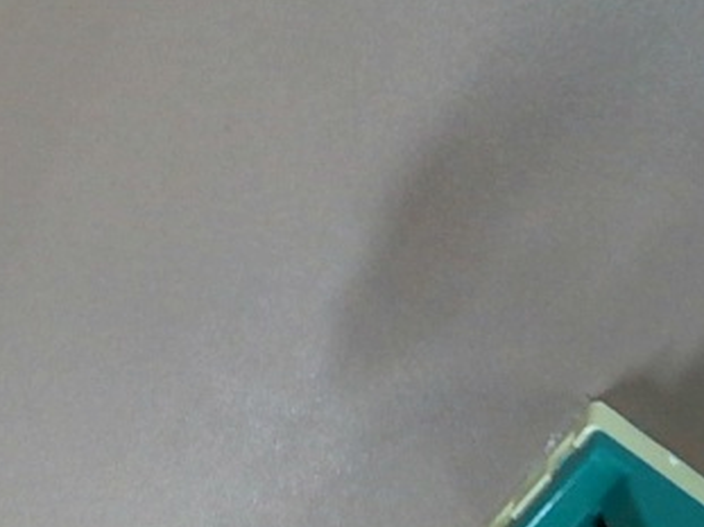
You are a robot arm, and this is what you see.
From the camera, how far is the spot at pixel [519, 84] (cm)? 18.6 centimetres
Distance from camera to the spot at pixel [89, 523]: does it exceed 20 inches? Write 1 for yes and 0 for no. 0
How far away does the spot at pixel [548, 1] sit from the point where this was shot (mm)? 182 millimetres
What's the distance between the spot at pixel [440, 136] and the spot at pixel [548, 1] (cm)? 3.5 centimetres
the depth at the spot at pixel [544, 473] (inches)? 7.6 inches
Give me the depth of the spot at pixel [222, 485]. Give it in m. 0.226 metres
